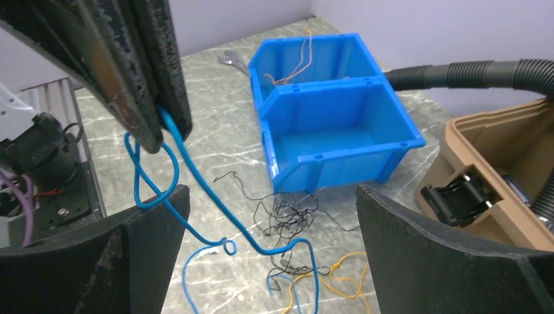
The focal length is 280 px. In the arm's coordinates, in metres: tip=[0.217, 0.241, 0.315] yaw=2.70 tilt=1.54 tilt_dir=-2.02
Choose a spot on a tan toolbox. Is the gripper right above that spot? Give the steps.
Tan toolbox: pixel (495, 142)
Spot straight below the gripper: (273, 306)
Gap right in the image ~ 0.335 m
Gap up in the image ~ 0.202 m
Image right, in the arm's axes = (cos(yaw), sin(yaw)) = (cos(2.70), sin(2.70)) = (-0.904, 0.427)
Image up, in the arm's axes = (-sin(yaw), cos(yaw)) = (-0.427, -0.904)
Move = gap right * image right + gap up * image up = 0.335 * (-0.904, 0.427) + 0.202 * (-0.427, -0.904) = (-0.389, -0.040) m
Goal = tip + move = (0.217, 0.241) + (-0.389, -0.040) = (-0.172, 0.201) m
Length of the move = sqrt((-0.389)**2 + (-0.040)**2) = 0.391 m
Lined up (within 0.02 m)? 0.391 >= 0.02, so no
